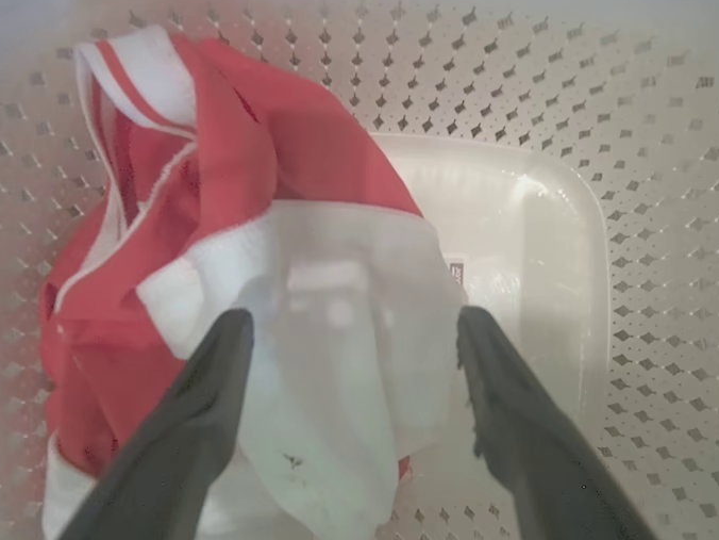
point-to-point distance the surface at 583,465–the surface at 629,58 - 6 inches
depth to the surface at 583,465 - 3 inches
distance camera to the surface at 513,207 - 11 inches
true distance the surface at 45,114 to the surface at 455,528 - 10 inches
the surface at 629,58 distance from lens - 7 inches
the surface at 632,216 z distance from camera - 9 inches
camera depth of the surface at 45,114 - 7 inches
